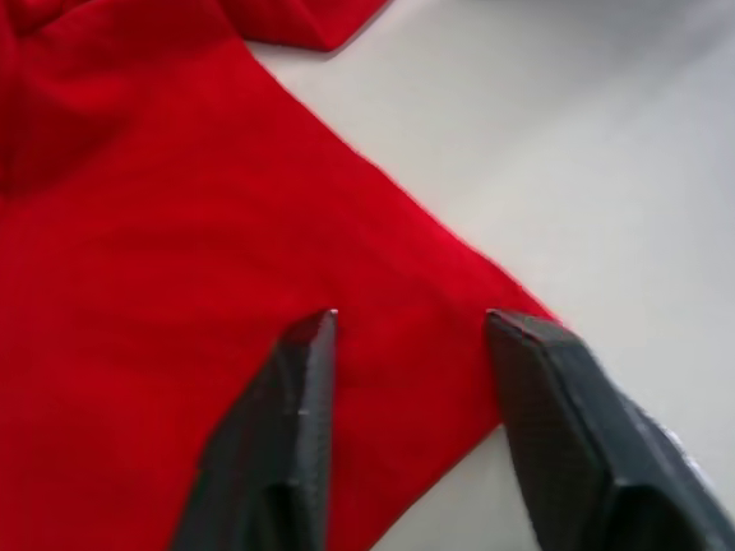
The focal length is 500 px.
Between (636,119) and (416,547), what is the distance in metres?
0.12

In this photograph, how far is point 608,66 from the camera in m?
0.14

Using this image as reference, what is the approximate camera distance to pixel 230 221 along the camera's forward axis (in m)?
0.12

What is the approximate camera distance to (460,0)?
156 mm

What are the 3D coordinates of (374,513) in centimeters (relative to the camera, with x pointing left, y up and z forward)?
(-0.1, -4.3, 8.9)

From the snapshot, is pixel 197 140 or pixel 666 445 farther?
pixel 197 140

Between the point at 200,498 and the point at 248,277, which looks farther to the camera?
the point at 248,277

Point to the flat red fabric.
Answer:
[143, 300]

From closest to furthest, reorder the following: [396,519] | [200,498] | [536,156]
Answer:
[200,498], [396,519], [536,156]

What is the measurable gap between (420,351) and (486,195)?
0.04 m

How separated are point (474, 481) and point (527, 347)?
1.16 inches

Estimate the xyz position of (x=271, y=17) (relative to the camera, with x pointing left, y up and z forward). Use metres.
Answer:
(0.031, 0.082, 0.159)

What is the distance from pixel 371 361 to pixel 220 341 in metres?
0.03

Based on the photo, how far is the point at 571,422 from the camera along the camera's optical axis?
62mm

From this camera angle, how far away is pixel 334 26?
15.9 cm

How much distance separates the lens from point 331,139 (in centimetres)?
13.8

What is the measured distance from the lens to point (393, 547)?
0.09 meters

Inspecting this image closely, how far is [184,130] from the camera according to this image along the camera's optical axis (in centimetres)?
13.9
